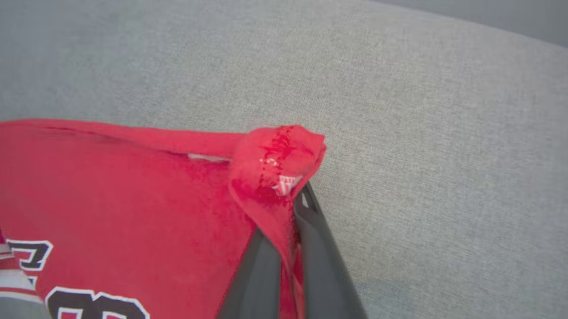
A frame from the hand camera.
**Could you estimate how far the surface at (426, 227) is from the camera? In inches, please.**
Approximately 6.7in.

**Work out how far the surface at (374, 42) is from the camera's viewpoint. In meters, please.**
Approximately 0.222m.

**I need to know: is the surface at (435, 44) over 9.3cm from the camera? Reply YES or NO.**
YES.

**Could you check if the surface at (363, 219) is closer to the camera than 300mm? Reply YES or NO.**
YES.

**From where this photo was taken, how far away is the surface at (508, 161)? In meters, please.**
Approximately 0.176m.

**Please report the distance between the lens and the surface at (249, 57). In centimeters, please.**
Approximately 22.7cm.

